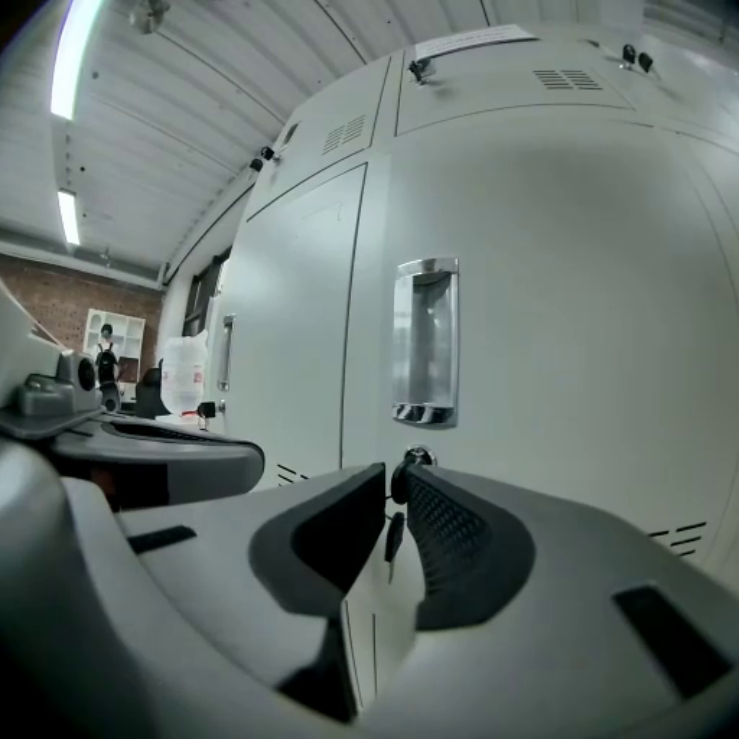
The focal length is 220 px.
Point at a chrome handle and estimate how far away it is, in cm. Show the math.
Position in the image: (426, 319)
Opposite edges: (425, 260), (425, 423)
Size in pixels = 423 - 260 = 163 px
Actual size ~ 11.1 cm
Depth = focal length * actual size / size in pixels = 220 * 11.1 / 163 = 15.0 cm
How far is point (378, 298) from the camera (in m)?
0.16
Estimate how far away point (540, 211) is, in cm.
11.2
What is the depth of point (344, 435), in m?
0.16
